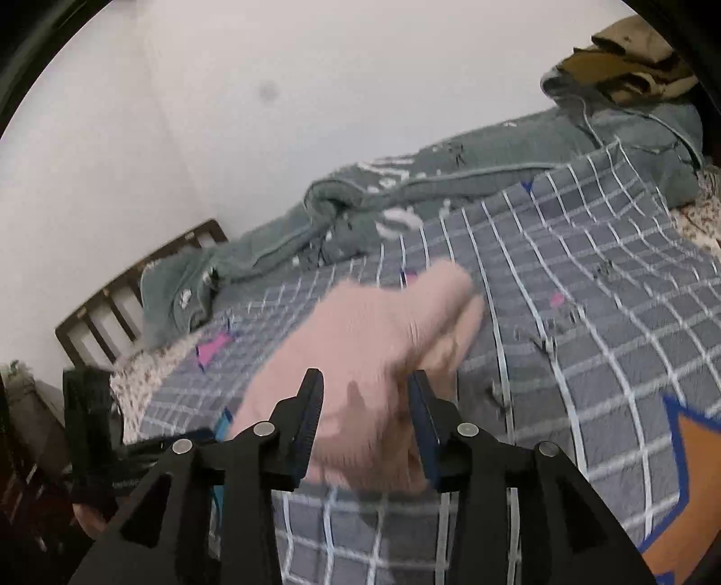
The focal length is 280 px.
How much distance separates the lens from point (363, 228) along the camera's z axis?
1.838ft

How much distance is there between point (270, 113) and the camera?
844 millimetres

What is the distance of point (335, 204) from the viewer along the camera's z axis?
0.610 metres

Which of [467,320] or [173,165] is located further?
[173,165]

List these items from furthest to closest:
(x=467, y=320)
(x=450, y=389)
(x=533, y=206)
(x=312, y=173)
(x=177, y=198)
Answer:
(x=177, y=198) → (x=312, y=173) → (x=533, y=206) → (x=467, y=320) → (x=450, y=389)

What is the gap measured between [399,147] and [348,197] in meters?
0.383

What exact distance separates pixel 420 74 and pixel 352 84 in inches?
9.02

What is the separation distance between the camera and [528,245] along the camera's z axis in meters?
0.339

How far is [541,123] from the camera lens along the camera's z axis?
0.408m

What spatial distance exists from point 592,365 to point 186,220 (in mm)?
1513

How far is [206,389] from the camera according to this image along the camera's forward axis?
0.387 metres

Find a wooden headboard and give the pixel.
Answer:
(122, 293)

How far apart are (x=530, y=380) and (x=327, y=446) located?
142mm

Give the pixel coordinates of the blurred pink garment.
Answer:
[379,347]

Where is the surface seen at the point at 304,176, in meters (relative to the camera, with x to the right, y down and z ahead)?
(-0.239, -0.504, 0.971)

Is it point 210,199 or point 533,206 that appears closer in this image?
point 533,206

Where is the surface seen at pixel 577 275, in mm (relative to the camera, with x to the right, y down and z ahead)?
(236, -35, 244)

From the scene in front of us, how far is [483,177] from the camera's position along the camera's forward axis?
43.0 cm

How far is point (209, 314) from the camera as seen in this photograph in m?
0.781
